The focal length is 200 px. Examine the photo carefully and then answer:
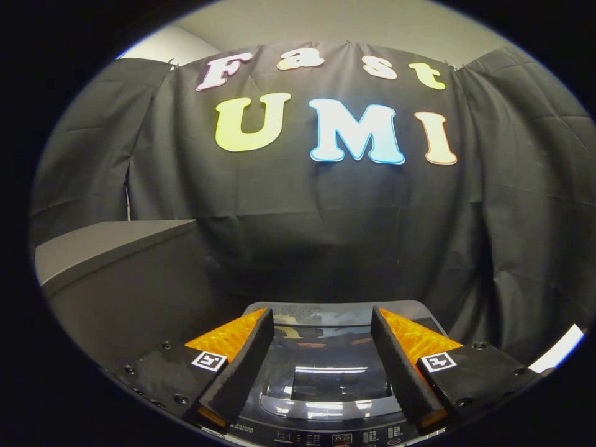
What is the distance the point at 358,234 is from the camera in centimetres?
66.4

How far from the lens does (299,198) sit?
0.66 metres

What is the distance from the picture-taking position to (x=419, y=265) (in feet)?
2.31

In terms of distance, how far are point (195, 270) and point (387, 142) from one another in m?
0.73

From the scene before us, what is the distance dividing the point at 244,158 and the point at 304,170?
0.23m

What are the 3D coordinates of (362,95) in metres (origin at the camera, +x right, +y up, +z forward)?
(0.237, 0.612, 0.630)

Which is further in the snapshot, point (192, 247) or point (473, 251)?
point (473, 251)

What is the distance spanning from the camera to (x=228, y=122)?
2.226ft

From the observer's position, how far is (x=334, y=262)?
2.238 feet

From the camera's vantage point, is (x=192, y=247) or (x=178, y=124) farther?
(x=178, y=124)

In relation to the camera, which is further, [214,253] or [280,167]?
[214,253]

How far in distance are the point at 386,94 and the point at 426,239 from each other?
749 millimetres

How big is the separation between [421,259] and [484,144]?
69.7cm

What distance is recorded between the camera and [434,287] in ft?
2.47

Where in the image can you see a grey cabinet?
[112, 273]

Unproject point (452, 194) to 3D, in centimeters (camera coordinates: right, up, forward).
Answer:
(64.4, 14.7, 64.7)

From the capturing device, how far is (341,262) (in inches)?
26.82

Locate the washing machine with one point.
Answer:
(329,397)

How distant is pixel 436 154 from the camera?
0.63m
